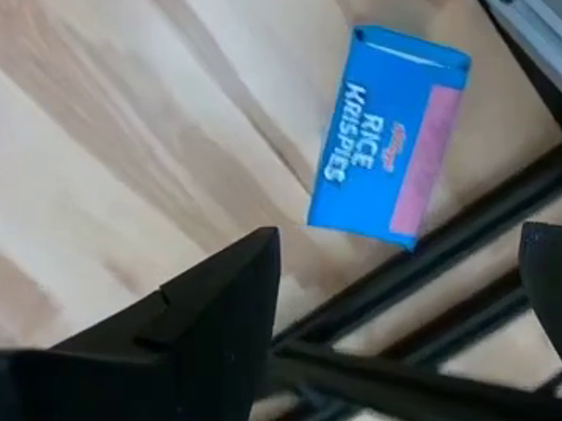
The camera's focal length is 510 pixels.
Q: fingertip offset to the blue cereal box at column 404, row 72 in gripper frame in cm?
right by 0.7, up by 2.5 and forward by 7.1

